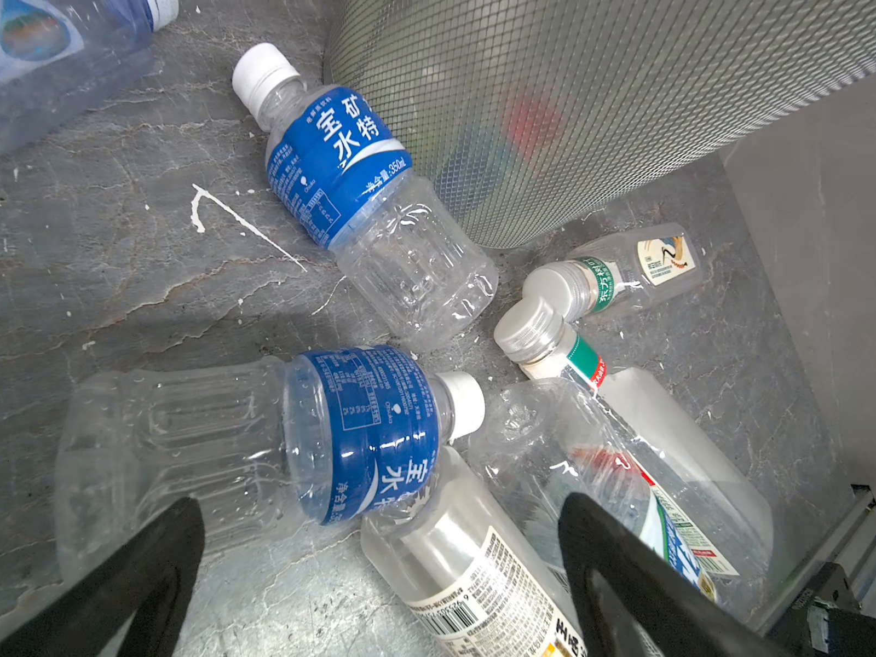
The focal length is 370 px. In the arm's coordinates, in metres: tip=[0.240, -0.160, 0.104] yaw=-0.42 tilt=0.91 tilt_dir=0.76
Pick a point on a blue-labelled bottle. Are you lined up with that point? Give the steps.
Blue-labelled bottle: pixel (370, 211)
Where the gripper would land if lowered vertically: (328, 508)
Gap right in the image ≈ 0.013 m
Gap up in the image ≈ 0.115 m
Image right, in the arm's axes = (cos(yaw), sin(yaw)) = (cos(-0.42), sin(-0.42)) = (0.913, -0.408)
Image up, in the arm's axes = (-sin(yaw), cos(yaw)) = (0.408, 0.913)
Move = gap right × image right + gap up × image up = 0.013 × (0.913, -0.408) + 0.115 × (0.408, 0.913) = (0.059, 0.100) m
Target = tip + move = (0.240, -0.160) + (0.059, 0.100) = (0.299, -0.060) m
Length of the move = √(0.059² + 0.100²) = 0.116 m
Lined up (within 0.02 m)? 0.116 ≥ 0.02, so no
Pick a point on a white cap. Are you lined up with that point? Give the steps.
White cap: pixel (462, 386)
Where the gripper would land if lowered vertically: (328, 508)
Gap right in the image ≈ 0.068 m
Gap up in the image ≈ 0.046 m
Image right, in the arm's axes = (cos(yaw), sin(yaw)) = (cos(-0.42), sin(-0.42)) = (0.913, -0.408)
Image up, in the arm's axes = (-sin(yaw), cos(yaw)) = (0.408, 0.913)
Move = gap right × image right + gap up × image up = 0.068 × (0.913, -0.408) + 0.046 × (0.408, 0.913) = (0.081, 0.014) m
Target = tip + move = (0.240, -0.160) + (0.081, 0.014) = (0.321, -0.146) m
Length of the move = √(0.081² + 0.014²) = 0.082 m
Lined up (within 0.02 m)? 0.082 ≥ 0.02, so no
